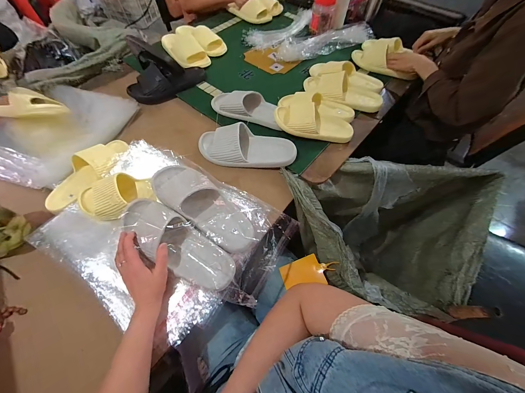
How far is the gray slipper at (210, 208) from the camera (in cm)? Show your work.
Edge pixels: (158, 171), (255, 243)
True size across the view ≈ 27.6 cm
Size in pixels = √((255 - 158)² + (243 - 171)²) = 121 px
Focal length ≈ 220 px
Depth = focal length · true size / size in pixels = 220 · 27.6 / 121 = 50.2 cm
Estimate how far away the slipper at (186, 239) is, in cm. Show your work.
Edge pixels: (125, 211), (231, 282)
True size across the view ≈ 27.0 cm
Size in pixels = √((231 - 125)² + (282 - 211)²) = 128 px
Depth = focal length · true size / size in pixels = 220 · 27.0 / 128 = 46.4 cm
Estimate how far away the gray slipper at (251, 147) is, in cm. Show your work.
Edge pixels: (198, 143), (296, 148)
True size across the view ≈ 27.8 cm
Size in pixels = √((296 - 198)² + (148 - 143)²) = 98 px
Depth = focal length · true size / size in pixels = 220 · 27.8 / 98 = 62.4 cm
